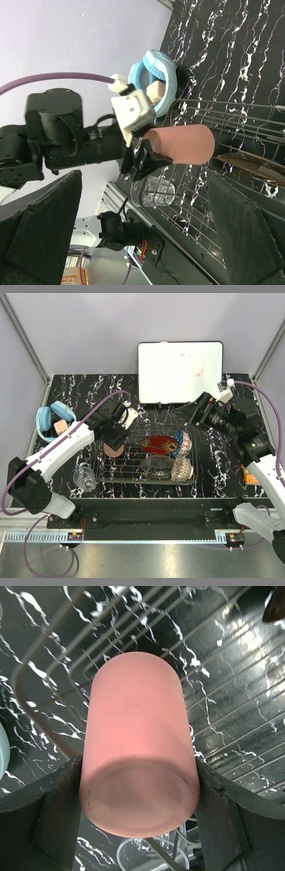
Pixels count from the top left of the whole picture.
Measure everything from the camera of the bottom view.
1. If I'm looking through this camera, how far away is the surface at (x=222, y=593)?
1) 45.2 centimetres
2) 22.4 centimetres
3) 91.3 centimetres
2
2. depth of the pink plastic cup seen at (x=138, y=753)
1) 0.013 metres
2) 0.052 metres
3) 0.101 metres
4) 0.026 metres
3
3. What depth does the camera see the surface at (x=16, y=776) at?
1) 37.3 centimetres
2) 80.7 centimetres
1
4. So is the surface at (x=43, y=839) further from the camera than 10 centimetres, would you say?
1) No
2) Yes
1
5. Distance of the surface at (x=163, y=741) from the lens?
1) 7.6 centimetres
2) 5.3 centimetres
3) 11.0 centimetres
3
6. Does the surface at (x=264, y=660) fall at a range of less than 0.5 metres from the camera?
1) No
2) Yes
2
